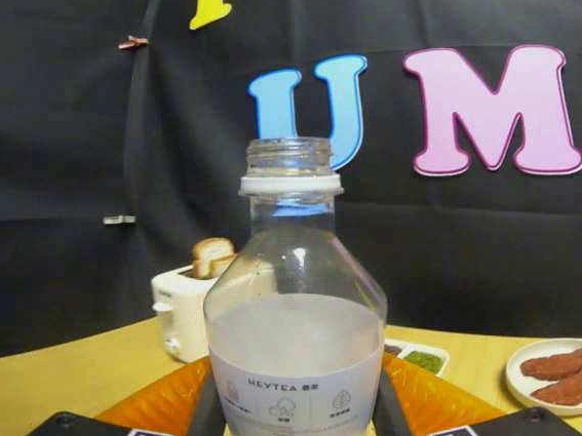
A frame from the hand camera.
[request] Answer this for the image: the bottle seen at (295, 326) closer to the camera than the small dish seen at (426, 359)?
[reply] Yes
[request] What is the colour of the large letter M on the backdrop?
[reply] Pink with a darker pink outline
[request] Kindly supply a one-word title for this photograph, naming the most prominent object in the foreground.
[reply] Bottle
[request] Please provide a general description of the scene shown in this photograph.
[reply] An uncapped clear bottle with a printed label stands in the foreground, before a wooden-toned surface holding a white toaster with bread, a tray of dark and green contents, and a plate of brownish-red food. Behind the surface hangs a dark cloth decorated with large, colourful letters. Orange and black parts, apparently belonging to the gripper, are visible along the lower edge.
